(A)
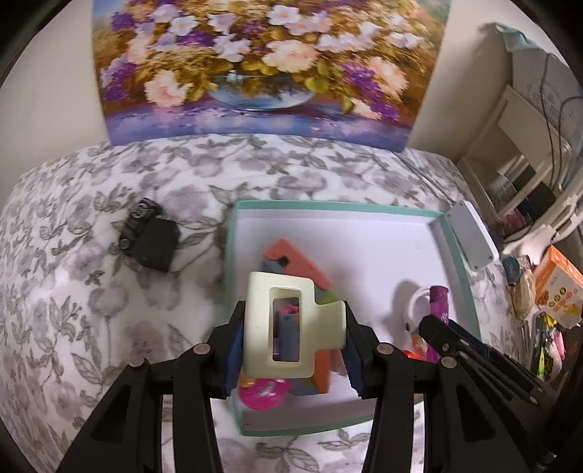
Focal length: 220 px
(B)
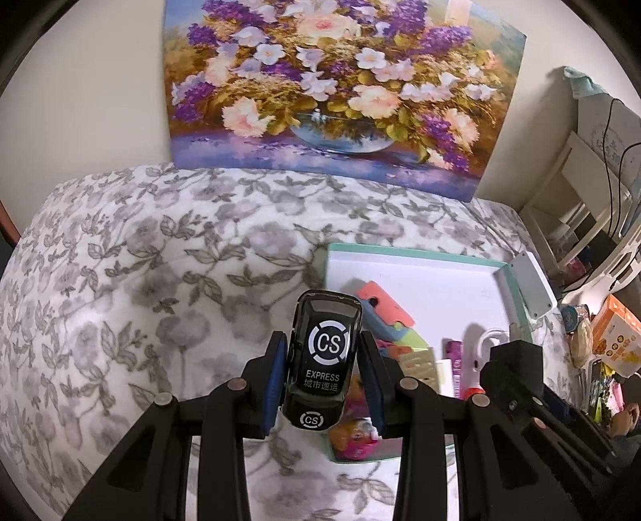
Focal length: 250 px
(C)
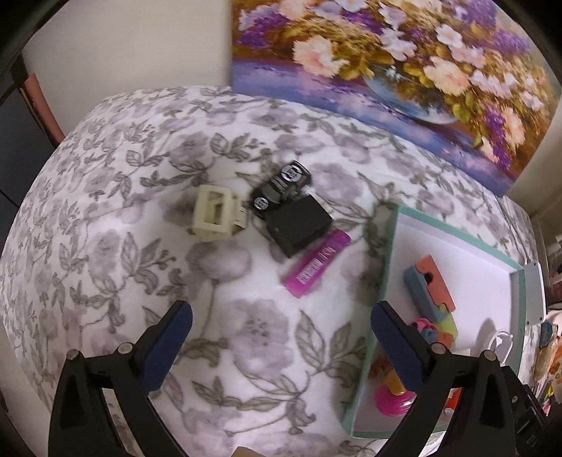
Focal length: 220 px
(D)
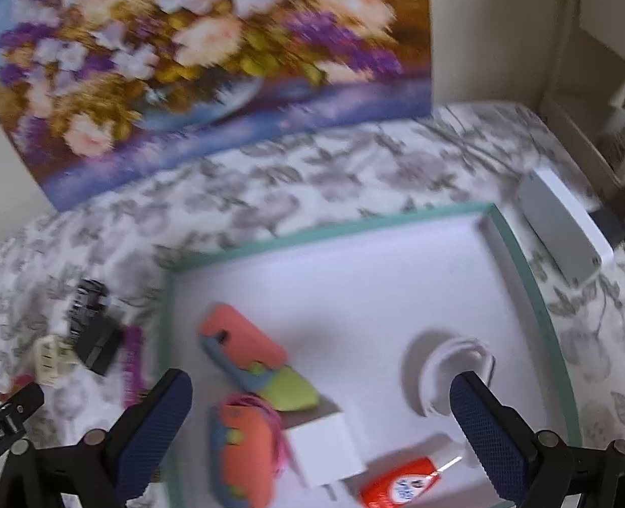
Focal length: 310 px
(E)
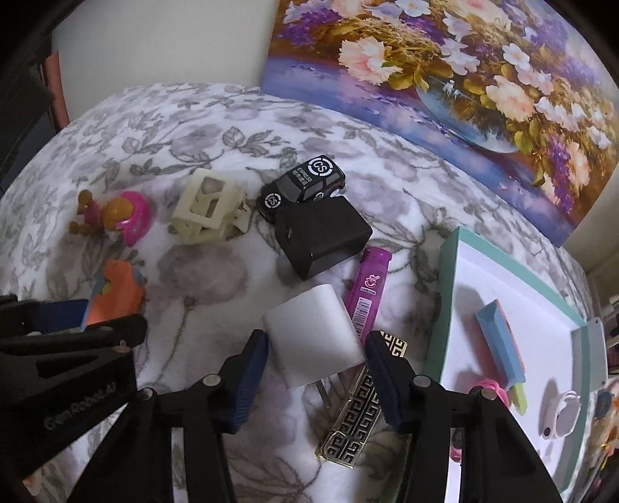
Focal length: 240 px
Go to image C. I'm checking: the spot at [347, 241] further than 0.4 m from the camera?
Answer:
No.
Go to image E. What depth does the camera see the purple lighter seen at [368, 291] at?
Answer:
Approx. 0.147 m.
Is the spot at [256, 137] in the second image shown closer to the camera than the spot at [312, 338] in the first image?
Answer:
No.
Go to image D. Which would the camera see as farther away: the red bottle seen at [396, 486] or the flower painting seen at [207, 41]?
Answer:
The flower painting.
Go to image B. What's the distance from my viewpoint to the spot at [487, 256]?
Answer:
Approx. 0.355 m.
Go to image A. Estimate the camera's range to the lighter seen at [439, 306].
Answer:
Approx. 0.142 m.
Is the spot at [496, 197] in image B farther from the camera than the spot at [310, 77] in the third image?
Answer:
Yes.
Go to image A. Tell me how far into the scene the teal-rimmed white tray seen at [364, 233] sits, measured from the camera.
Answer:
Approx. 0.272 m.
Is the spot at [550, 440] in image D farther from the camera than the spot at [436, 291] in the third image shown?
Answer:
No.
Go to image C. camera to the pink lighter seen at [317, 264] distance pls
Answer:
Approx. 0.197 m.
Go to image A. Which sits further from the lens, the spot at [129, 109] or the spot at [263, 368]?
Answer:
The spot at [129, 109].
